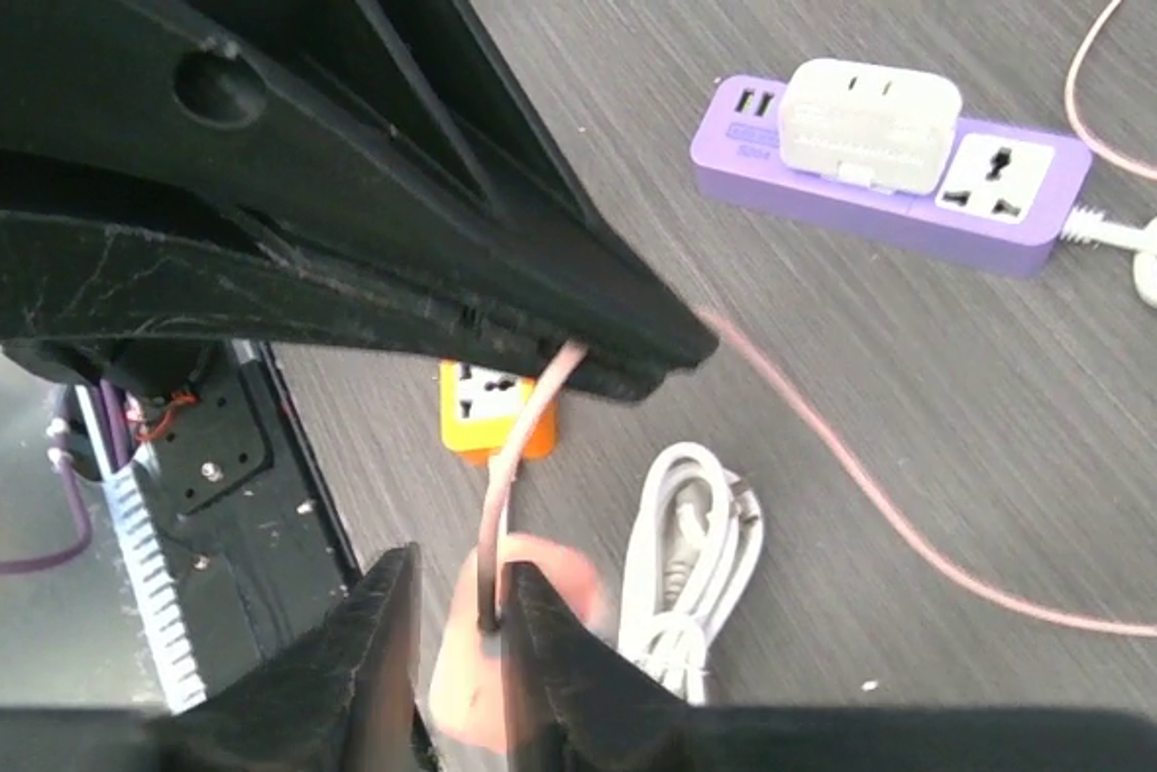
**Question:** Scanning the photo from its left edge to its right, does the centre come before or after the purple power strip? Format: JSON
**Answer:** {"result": "before"}

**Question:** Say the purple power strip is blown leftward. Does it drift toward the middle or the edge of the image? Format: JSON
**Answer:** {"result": "the middle"}

